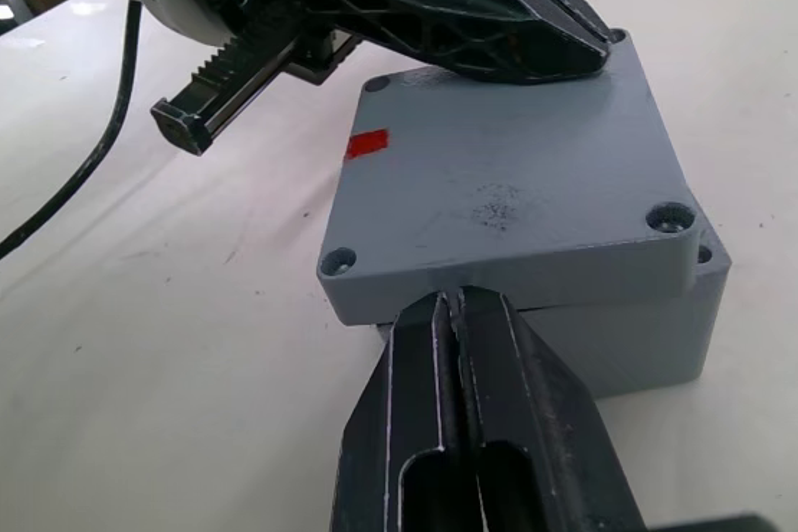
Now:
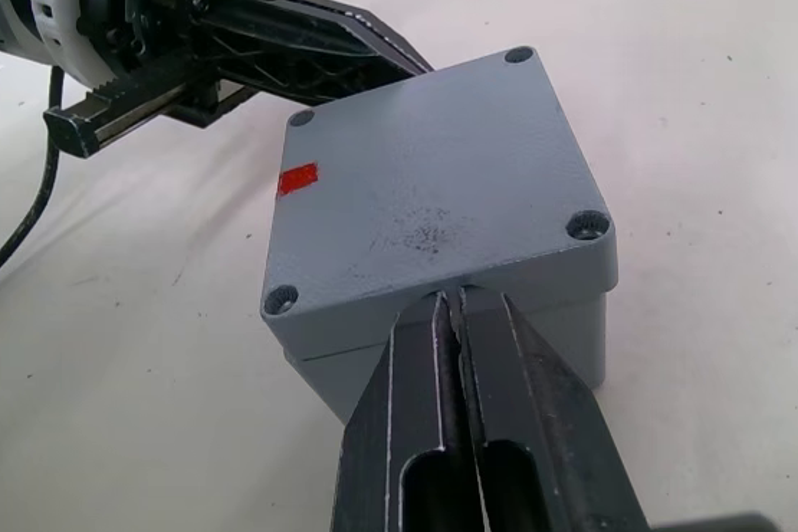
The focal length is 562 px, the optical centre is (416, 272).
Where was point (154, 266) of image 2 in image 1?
[208, 242]
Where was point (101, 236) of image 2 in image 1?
[152, 210]
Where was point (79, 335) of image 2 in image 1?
[132, 309]
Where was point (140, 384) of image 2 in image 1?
[197, 362]
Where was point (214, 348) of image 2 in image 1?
[275, 328]
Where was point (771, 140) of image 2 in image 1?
out of view
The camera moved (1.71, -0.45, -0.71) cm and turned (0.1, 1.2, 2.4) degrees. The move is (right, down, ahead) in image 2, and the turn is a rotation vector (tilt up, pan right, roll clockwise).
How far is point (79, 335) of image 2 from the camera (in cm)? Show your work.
Match in image 1: (132, 309)
Lens distortion: small
Without the rotation = (132, 309) rotated by (-0.1, -1.2, -2.4) degrees = (119, 323)
Disparity in x = 119 − 79 = 40 px
Pixels from centre = 119 − 416 = -297 px
Depth = (focal length × move right − pixels from centre × move ahead) ÷ disparity = (562 × 1.71 − (-297) × (-0.71)) ÷ 40 = (961.02 − 210.87) ÷ 40 = 750.15 ÷ 40 = 18.8 cm
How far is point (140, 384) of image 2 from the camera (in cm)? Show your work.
Match in image 1: (197, 362)
Lens distortion: small
Without the rotation = (197, 362) rotated by (-0.1, -1.2, -2.4) degrees = (187, 373)
Disparity in x = 187 − 140 = 47 px
Pixels from centre = 187 − 416 = -229 px
Depth = (focal length × move right − pixels from centre × move ahead) ÷ disparity = (562 × 1.71 − (-229) × (-0.71)) ÷ 47 = (961.02 − 162.59) ÷ 47 = 798.43 ÷ 47 = 17.0 cm
